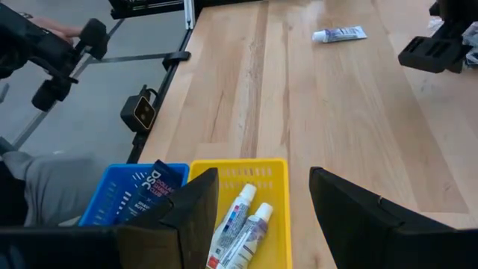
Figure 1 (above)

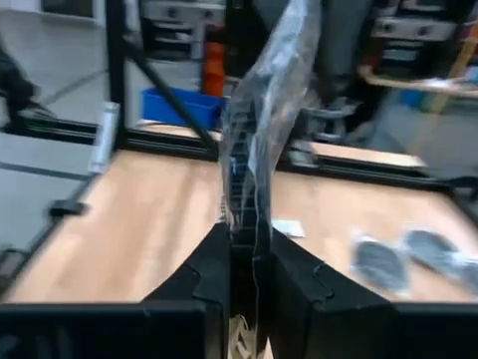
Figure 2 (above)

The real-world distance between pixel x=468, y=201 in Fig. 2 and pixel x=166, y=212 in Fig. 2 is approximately 24.5 in.
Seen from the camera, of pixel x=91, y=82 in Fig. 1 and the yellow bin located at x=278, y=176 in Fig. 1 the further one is pixel x=91, y=82 in Fig. 1.
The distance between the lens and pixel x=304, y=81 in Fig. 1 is 16.6 in.
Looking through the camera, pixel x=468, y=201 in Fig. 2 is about 28.0 in away.
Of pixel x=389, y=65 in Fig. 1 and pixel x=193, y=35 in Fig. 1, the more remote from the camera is pixel x=193, y=35 in Fig. 1.
